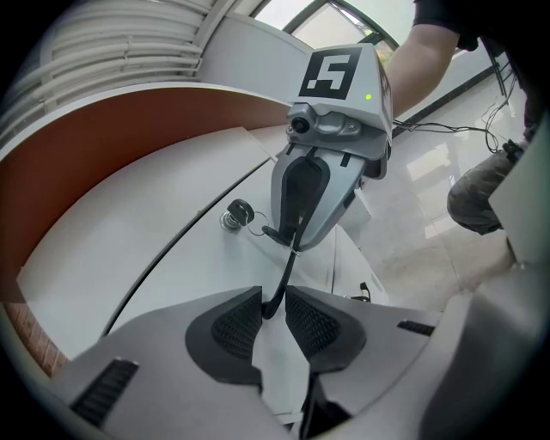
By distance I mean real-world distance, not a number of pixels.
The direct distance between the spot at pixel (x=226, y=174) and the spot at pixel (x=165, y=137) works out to 3.2 inches.
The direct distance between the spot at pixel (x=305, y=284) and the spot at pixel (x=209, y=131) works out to 9.4 inches.
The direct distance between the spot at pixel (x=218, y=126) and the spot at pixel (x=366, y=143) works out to 6.9 inches.
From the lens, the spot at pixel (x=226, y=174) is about 6.0 inches away.
